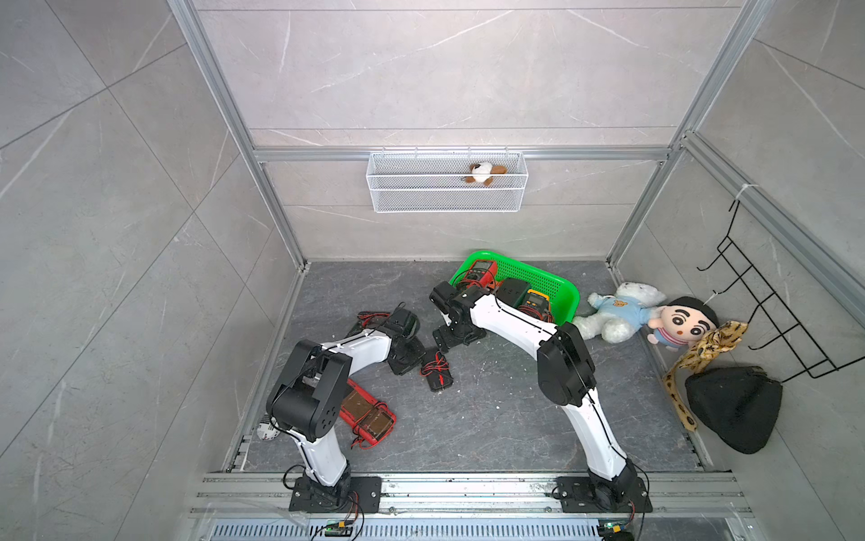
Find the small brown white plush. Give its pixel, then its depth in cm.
(480, 172), 89.0 cm
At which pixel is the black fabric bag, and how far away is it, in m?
(742, 404), 0.671 m
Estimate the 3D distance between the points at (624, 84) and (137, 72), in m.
1.040
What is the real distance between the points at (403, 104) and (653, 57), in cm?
60.4
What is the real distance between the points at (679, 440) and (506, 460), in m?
0.446
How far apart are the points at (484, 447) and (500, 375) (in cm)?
20.2
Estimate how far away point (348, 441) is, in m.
0.828
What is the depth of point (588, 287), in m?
1.146
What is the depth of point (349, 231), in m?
1.161
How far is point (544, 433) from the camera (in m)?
0.841
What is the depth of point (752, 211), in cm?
69.2
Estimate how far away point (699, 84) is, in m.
0.815
